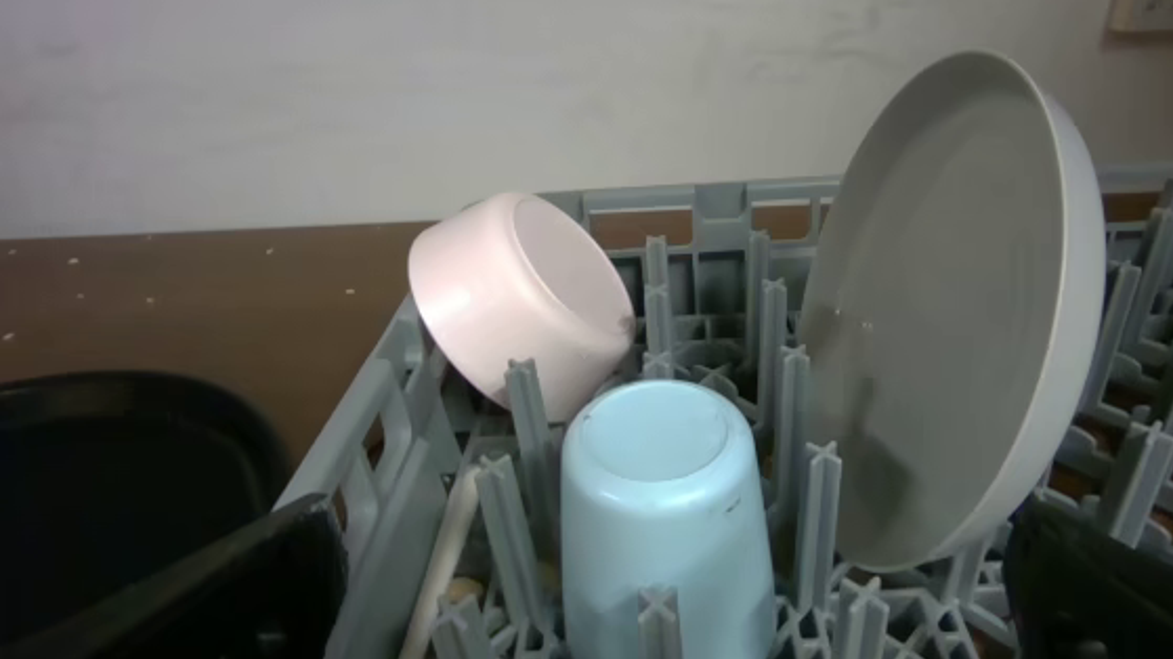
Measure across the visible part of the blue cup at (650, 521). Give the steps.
Real size: about 6.2 cm
Edge pixels: (561, 521), (764, 521)
Size in pixels = 764 - 561 = 203 px
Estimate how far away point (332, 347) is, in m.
0.461
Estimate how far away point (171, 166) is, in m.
0.626
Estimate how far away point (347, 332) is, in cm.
47.7
